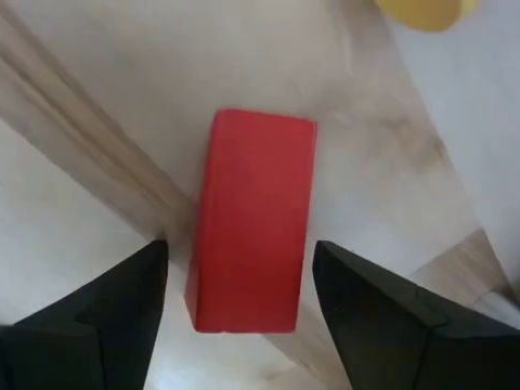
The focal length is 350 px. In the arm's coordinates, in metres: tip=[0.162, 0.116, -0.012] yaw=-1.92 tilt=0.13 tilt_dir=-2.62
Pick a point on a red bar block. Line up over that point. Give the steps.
Red bar block: pixel (250, 217)
Where the gripper would land: (243, 256)
Error right in the image ≈ 0.000 m
Error up in the image ≈ 0.018 m
Image right, in the arm's axes = (cos(yaw), sin(yaw)) = (cos(-1.92), sin(-1.92)) = (-0.342, -0.940)
Image up, in the arm's axes = (-sin(yaw), cos(yaw)) = (0.940, -0.342)
Move = error right × image right + error up × image up = 0.000 × (-0.342, -0.940) + 0.018 × (0.940, -0.342) = (0.017, -0.006) m
Goal = tip + move = (0.162, 0.116) + (0.017, -0.006) = (0.179, 0.110) m
Length of the move = √(0.017² + (-0.006)²) = 0.018 m
Lined up before moving (within 0.02 m)? 0.018 < 0.02, so yes
